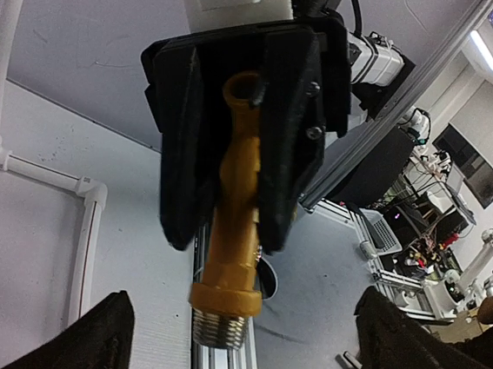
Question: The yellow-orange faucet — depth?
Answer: approx. 9.3 cm

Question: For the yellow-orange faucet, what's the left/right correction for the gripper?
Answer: 0.8 cm to the left

